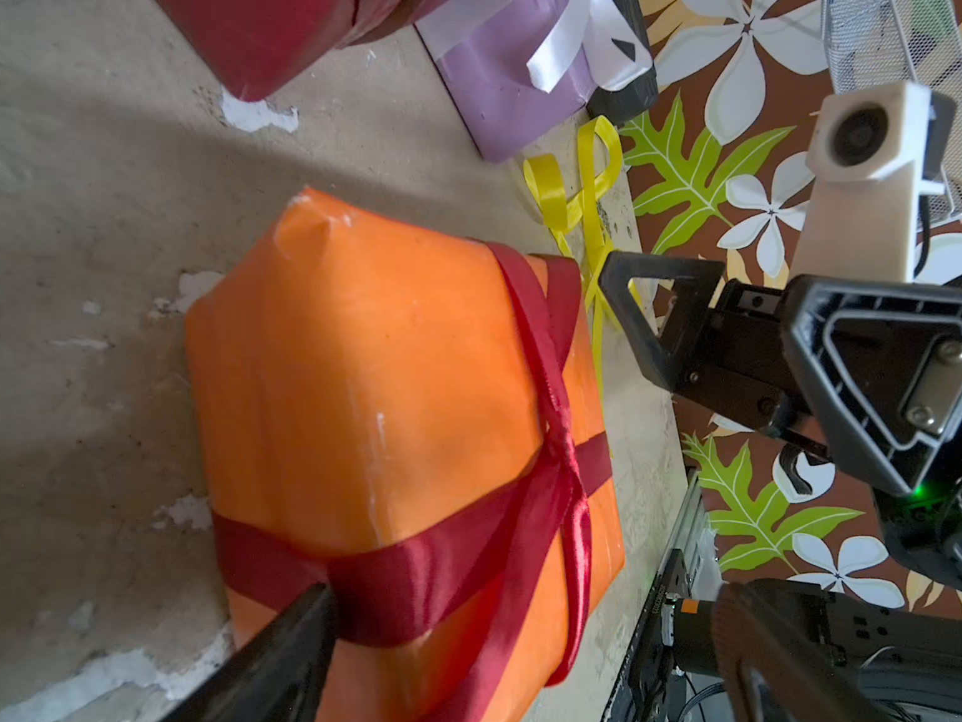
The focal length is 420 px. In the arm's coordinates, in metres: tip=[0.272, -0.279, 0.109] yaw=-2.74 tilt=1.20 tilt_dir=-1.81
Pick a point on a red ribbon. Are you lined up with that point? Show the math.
Red ribbon: at (483, 547)
Going straight down, the gripper lands at: (479, 603)
Offset right in the image ≈ 0.001 m
Offset up in the image ≈ 0.012 m
Image right, in the arm's axes = (cos(yaw), sin(yaw)) = (cos(-2.74), sin(-2.74)) = (-0.920, -0.391)
Image up, in the arm's axes = (-sin(yaw), cos(yaw)) = (0.391, -0.920)
Move = offset right * image right + offset up * image up = 0.001 * (-0.920, -0.391) + 0.012 * (0.391, -0.920) = (0.004, -0.011) m
Target = tip + move = (0.272, -0.279) + (0.004, -0.011) = (0.276, -0.290) m
Length of the move = sqrt(0.004^2 + (-0.011)^2) = 0.012 m
Lined up (within 0.02 m)? 0.012 < 0.02, so yes
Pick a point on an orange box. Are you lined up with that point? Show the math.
Orange box: at (367, 404)
Going straight down, the gripper lands at: (479, 603)
Offset right in the image ≈ -0.037 m
Offset up in the image ≈ 0.038 m
Image right, in the arm's axes = (cos(yaw), sin(yaw)) = (cos(-2.74), sin(-2.74)) = (-0.920, -0.391)
Image up, in the arm's axes = (-sin(yaw), cos(yaw)) = (0.391, -0.920)
Move = offset right * image right + offset up * image up = -0.037 * (-0.920, -0.391) + 0.038 * (0.391, -0.920) = (0.049, -0.020) m
Target = tip + move = (0.272, -0.279) + (0.049, -0.020) = (0.321, -0.299) m
Length of the move = sqrt(0.049^2 + (-0.020)^2) = 0.053 m
Lined up (within 0.02 m)? 0.053 >= 0.02, so no
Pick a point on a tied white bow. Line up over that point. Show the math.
Tied white bow: at (591, 24)
Going straight down, the gripper lands at: (479, 603)
Offset right in the image ≈ 0.061 m
Offset up in the image ≈ 0.274 m
Image right, in the arm's axes = (cos(yaw), sin(yaw)) = (cos(-2.74), sin(-2.74)) = (-0.920, -0.391)
Image up, in the arm's axes = (-sin(yaw), cos(yaw)) = (0.391, -0.920)
Move = offset right * image right + offset up * image up = 0.061 * (-0.920, -0.391) + 0.274 * (0.391, -0.920) = (0.051, -0.276) m
Target = tip + move = (0.272, -0.279) + (0.051, -0.276) = (0.323, -0.555) m
Length of the move = sqrt(0.051^2 + (-0.276)^2) = 0.281 m
Lined up before moving (within 0.02 m)? 0.281 >= 0.02, so no
